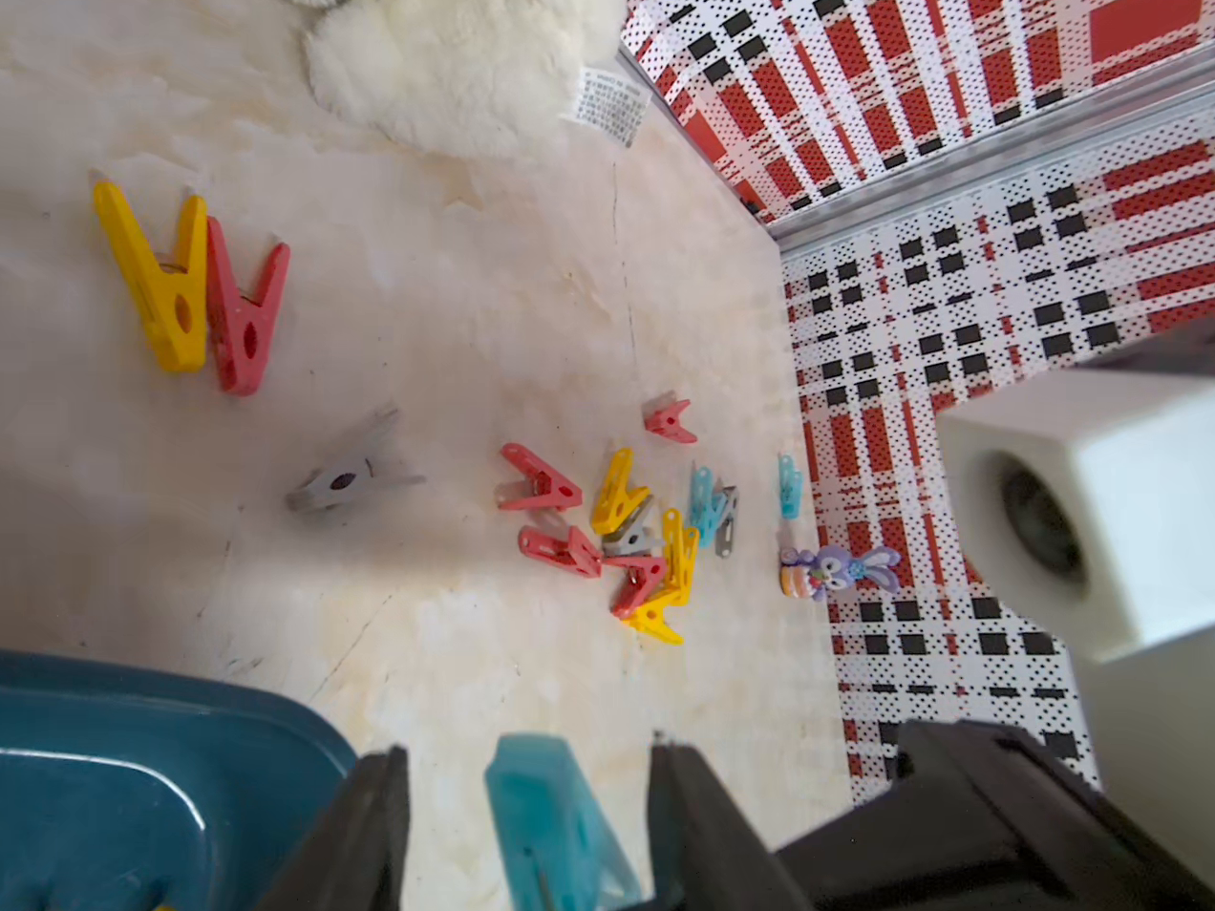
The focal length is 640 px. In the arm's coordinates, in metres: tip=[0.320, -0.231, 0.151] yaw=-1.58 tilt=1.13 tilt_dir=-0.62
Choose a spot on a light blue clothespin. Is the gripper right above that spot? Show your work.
Light blue clothespin: pixel (569, 872)
Spot straight below the gripper: (499, 779)
Gap right in the image ≈ 0.011 m
Gap up in the image ≈ -0.013 m
Image right, in the arm's axes = (cos(yaw), sin(yaw)) = (cos(-1.58), sin(-1.58)) = (-0.009, -1.000)
Image up, in the arm's axes = (-sin(yaw), cos(yaw)) = (1.000, -0.009)
Move = gap right × image right + gap up × image up = 0.011 × (-0.009, -1.000) + (-0.013) × (1.000, -0.009) = (-0.013, -0.011) m
Goal = tip + move = (0.320, -0.231) + (-0.013, -0.011) = (0.307, -0.242) m
Length of the move = √((-0.013)² + (-0.011)²) = 0.017 m
Lined up (within 0.02 m)? 0.017 < 0.02, so yes
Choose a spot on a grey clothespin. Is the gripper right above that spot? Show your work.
Grey clothespin: pixel (347, 478)
Spot straight below the gripper: (499, 779)
Gap right in the image ≈ 0.051 m, after correcting for the viewing angle (in raw pixels, the point is left of the landing spot)
Gap up in the image ≈ 0.077 m
Image right, in the arm's axes = (cos(yaw), sin(yaw)) = (cos(-1.58), sin(-1.58)) = (-0.009, -1.000)
Image up, in the arm's axes = (-sin(yaw), cos(yaw)) = (1.000, -0.009)
Move = gap right × image right + gap up × image up = 0.051 × (-0.009, -1.000) + 0.077 × (1.000, -0.009) = (0.077, -0.052) m
Goal = tip + move = (0.320, -0.231) + (0.077, -0.052) = (0.397, -0.283) m
Length of the move = √(0.077² + (-0.052)²) = 0.093 m
Lined up (within 0.02 m)? 0.093 ≥ 0.02, so no
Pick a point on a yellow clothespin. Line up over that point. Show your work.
Yellow clothespin: pixel (168, 291)
Spot straight below the gripper: (499, 779)
Gap right in the image ≈ -0.021 m
Gap up in the image ≈ 0.117 m
Image right, in the arm's axes = (cos(yaw), sin(yaw)) = (cos(-1.58), sin(-1.58)) = (-0.009, -1.000)
Image up, in the arm's axes = (-sin(yaw), cos(yaw)) = (1.000, -0.009)
Move = gap right × image right + gap up × image up = -0.021 × (-0.009, -1.000) + 0.117 × (1.000, -0.009) = (0.117, 0.020) m
Goal = tip + move = (0.320, -0.231) + (0.117, 0.020) = (0.437, -0.211) m
Length of the move = √(0.117² + 0.020²) = 0.119 m
Lined up already (within 0.02 m)? 0.119 ≥ 0.02, so no
